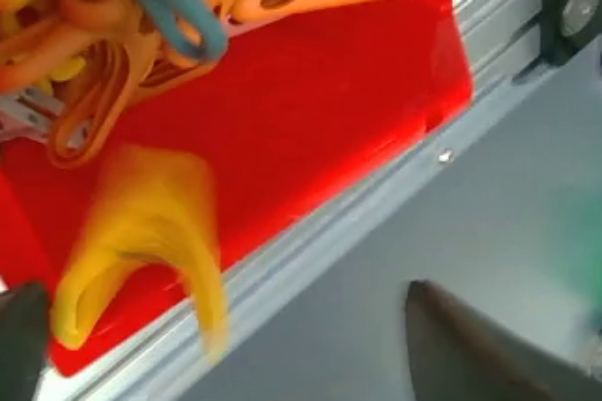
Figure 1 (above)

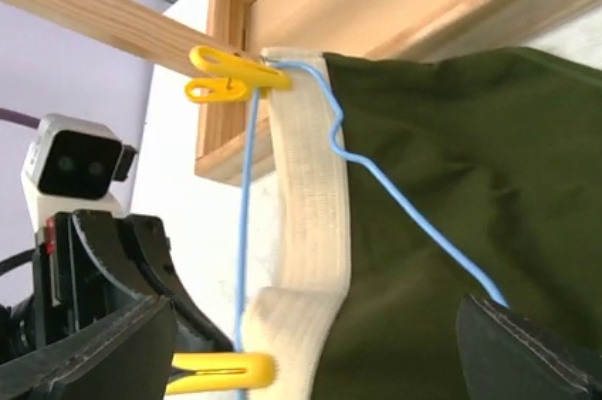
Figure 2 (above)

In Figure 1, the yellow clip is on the left.
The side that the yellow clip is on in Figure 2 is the left.
